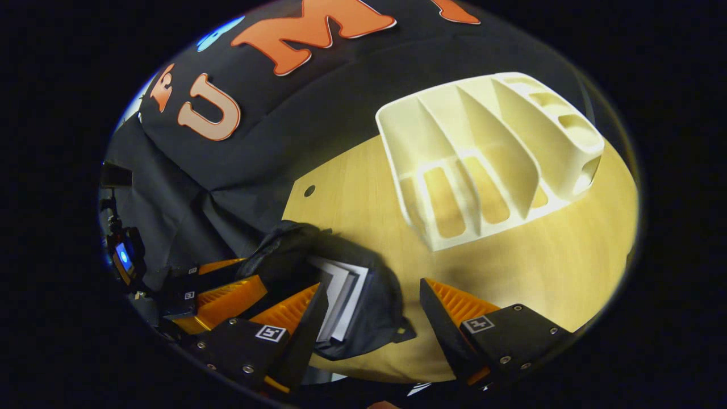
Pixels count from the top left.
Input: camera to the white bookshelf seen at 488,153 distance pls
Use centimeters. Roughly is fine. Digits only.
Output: 28
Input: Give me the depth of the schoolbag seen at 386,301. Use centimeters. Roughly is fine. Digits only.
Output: 25
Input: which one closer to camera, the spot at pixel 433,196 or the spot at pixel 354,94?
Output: spot at pixel 433,196
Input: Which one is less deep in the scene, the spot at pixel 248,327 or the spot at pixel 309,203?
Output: spot at pixel 248,327
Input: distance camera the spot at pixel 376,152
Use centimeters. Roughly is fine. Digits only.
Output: 51
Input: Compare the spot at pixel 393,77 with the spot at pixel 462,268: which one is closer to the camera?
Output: spot at pixel 462,268
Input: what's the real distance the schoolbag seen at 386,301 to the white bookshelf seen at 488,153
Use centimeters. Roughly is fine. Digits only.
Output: 35
